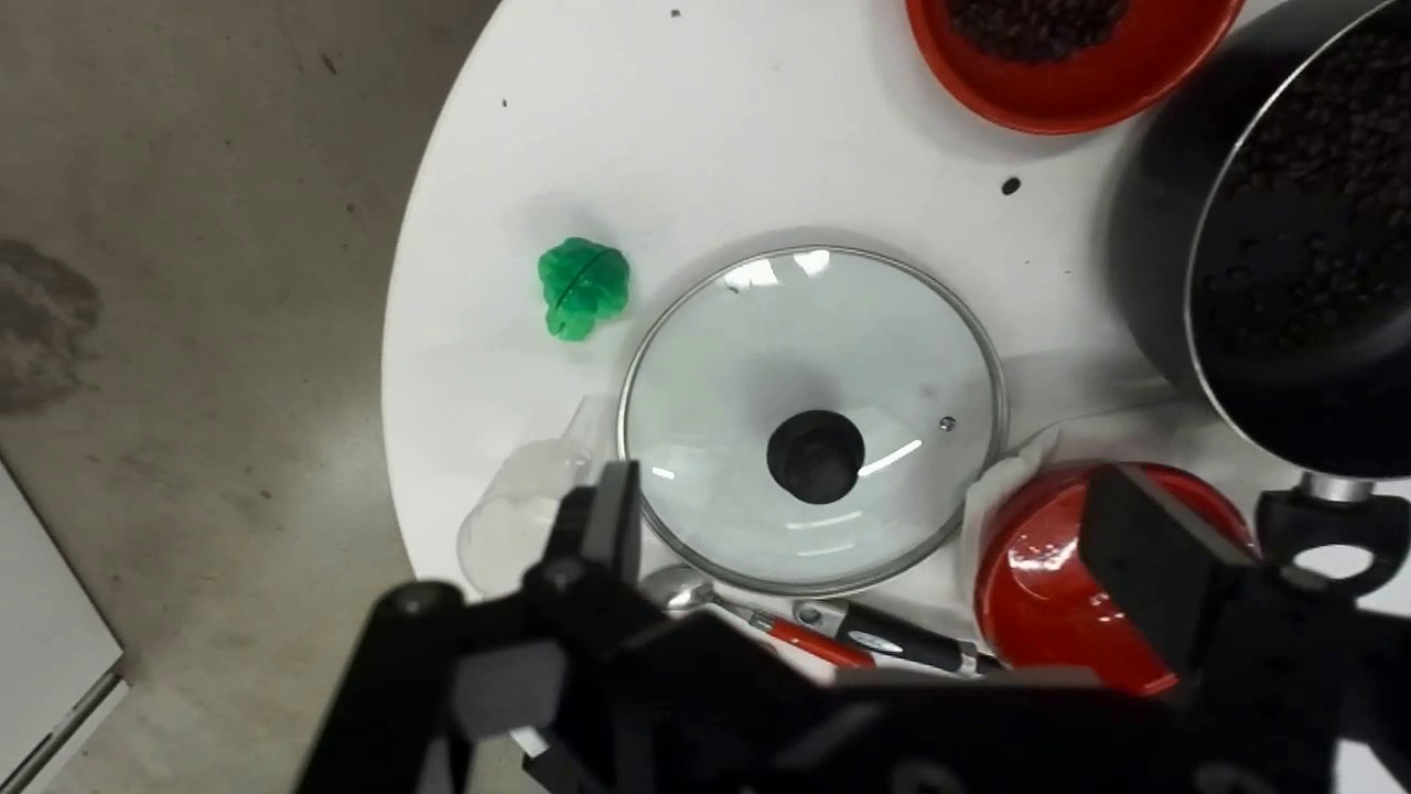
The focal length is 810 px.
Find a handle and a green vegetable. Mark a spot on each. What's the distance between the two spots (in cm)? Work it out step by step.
Handle: pixel (796, 635), depth ≈ 58.7 cm
Green vegetable: pixel (585, 271), depth ≈ 43.7 cm
Offset in the image plane ≈ 27.4 cm
Depth offset = 58.7 - 43.7 = 15.0 cm
Distance = sqrt(offset in the image plane^2 + depth offset^2) = sqrt(27.4^2 + 15.0^2) = 31.2 cm
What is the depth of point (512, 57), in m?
0.43
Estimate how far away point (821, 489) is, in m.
0.48
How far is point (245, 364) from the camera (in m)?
1.28
